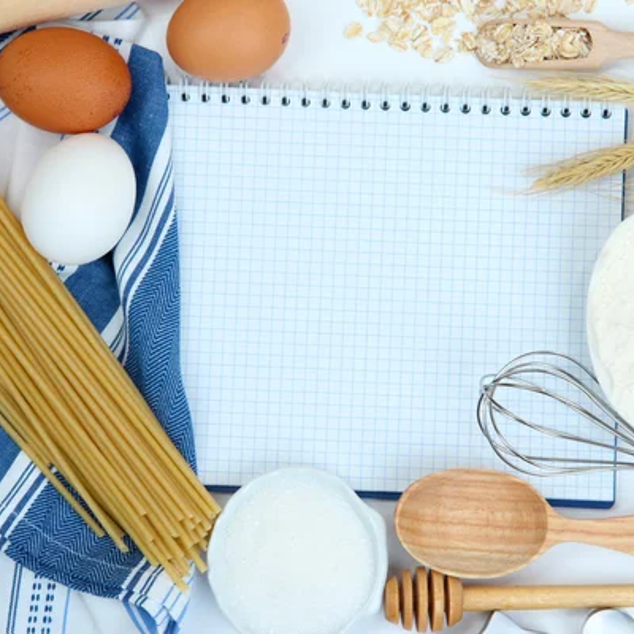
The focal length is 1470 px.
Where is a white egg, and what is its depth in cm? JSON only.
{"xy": [80, 200], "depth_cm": 59.4}
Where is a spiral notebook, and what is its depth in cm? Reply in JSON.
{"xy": [376, 273], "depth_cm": 64.2}
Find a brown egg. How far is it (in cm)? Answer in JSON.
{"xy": [62, 80], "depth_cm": 59.9}
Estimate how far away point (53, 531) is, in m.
0.622
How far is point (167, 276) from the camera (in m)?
0.626
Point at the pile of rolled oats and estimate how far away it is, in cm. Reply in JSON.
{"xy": [531, 43], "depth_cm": 64.2}
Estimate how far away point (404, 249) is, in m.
0.642
